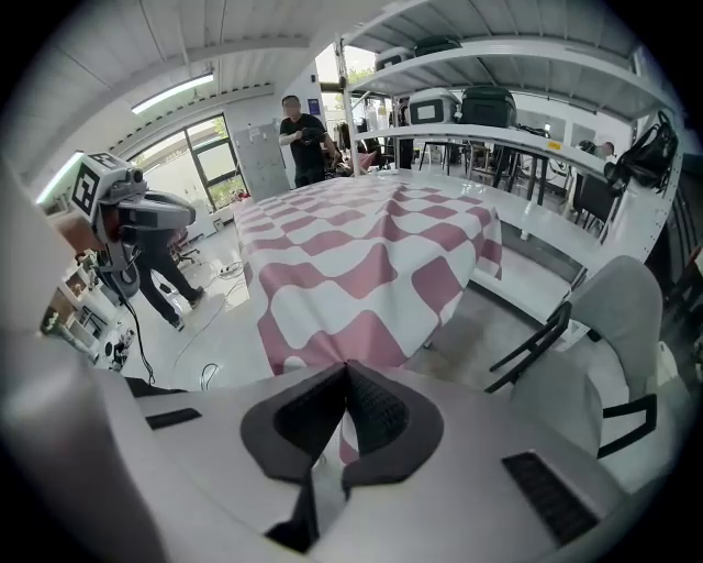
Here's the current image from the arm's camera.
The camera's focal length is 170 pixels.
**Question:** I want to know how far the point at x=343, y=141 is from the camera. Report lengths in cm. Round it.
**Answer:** 389 cm

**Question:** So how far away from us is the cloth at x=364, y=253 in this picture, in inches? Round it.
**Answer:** 9 in

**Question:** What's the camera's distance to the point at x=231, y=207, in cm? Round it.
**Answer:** 319 cm

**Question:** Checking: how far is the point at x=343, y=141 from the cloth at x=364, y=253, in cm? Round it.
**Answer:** 523 cm

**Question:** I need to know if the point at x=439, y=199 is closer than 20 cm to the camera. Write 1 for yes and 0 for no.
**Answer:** 0

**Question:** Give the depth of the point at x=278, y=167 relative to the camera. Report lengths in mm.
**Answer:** 3210 mm

